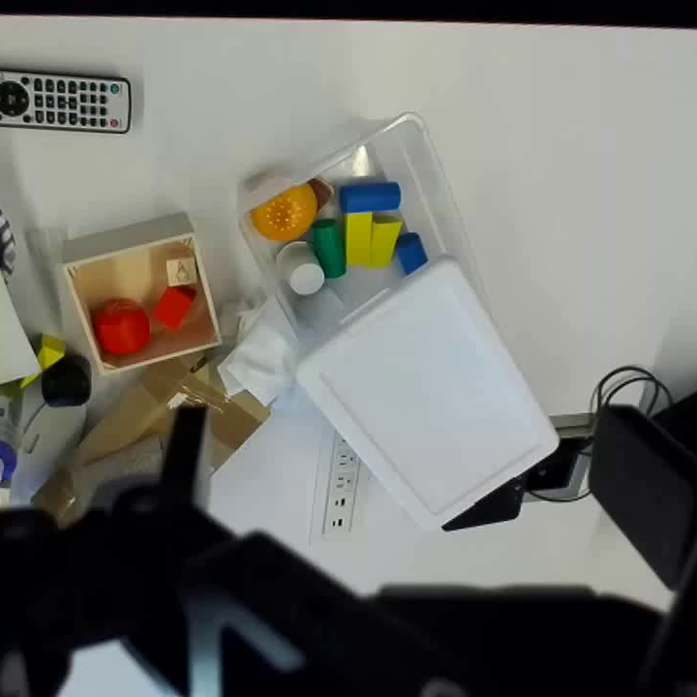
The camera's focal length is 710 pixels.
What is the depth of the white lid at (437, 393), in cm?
73.4
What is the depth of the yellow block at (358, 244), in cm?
78.0
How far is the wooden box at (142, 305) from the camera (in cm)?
74.1
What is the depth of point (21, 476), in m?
0.839
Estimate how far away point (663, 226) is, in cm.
88.0
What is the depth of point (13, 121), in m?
0.643
